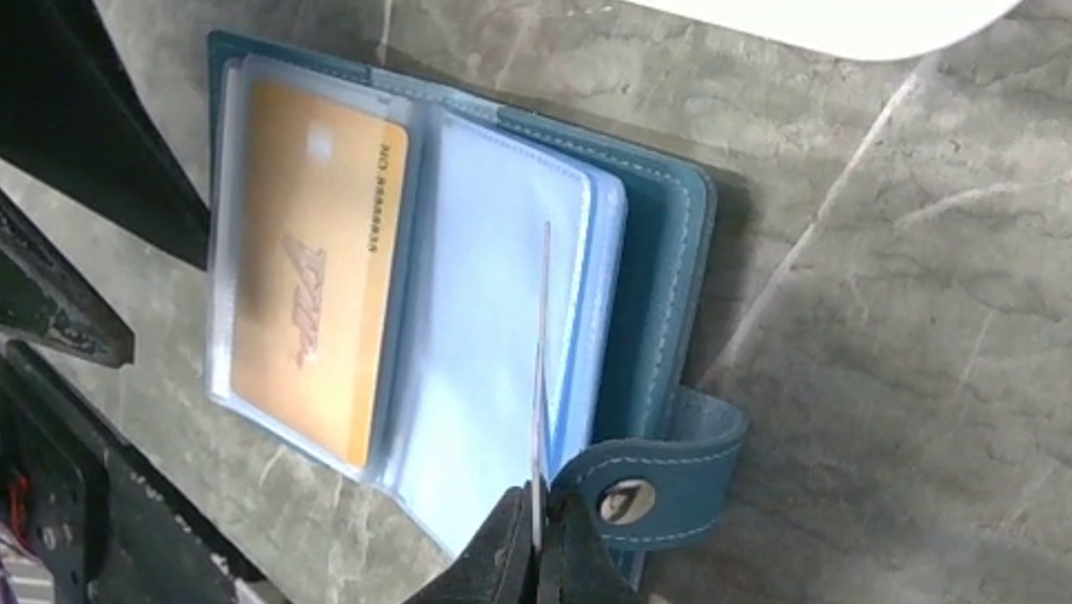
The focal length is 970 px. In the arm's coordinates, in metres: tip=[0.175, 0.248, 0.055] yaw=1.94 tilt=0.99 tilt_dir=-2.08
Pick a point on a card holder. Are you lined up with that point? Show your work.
Card holder: at (513, 172)
Spot straight below the gripper: (717, 460)
Gap right in the image ≈ -0.040 m
Gap up in the image ≈ 0.054 m
Image right, in the arm's axes = (cos(yaw), sin(yaw)) = (cos(1.94), sin(1.94)) = (-0.361, 0.933)
Image up, in the arm's axes = (-sin(yaw), cos(yaw)) = (-0.933, -0.361)
Move = gap right * image right + gap up * image up = -0.040 * (-0.361, 0.933) + 0.054 * (-0.933, -0.361) = (-0.036, -0.057) m
Goal = tip + move = (0.175, 0.248) + (-0.036, -0.057) = (0.139, 0.191) m
Distance to move = sqrt((-0.036)^2 + (-0.057)^2) = 0.067 m
Lined up (within 0.02 m)? 0.067 >= 0.02, so no
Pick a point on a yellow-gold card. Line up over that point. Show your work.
Yellow-gold card: at (325, 154)
Spot straight below the gripper: (717, 460)
Gap right in the image ≈ -0.096 m
Gap up in the image ≈ 0.060 m
Image right, in the arm's axes = (cos(yaw), sin(yaw)) = (cos(1.94), sin(1.94)) = (-0.361, 0.933)
Image up, in the arm's axes = (-sin(yaw), cos(yaw)) = (-0.933, -0.361)
Move = gap right * image right + gap up * image up = -0.096 * (-0.361, 0.933) + 0.060 * (-0.933, -0.361) = (-0.021, -0.111) m
Goal = tip + move = (0.175, 0.248) + (-0.021, -0.111) = (0.154, 0.137) m
Distance to move = sqrt((-0.021)^2 + (-0.111)^2) = 0.113 m
Already lined up (within 0.02 m)? 0.113 >= 0.02, so no
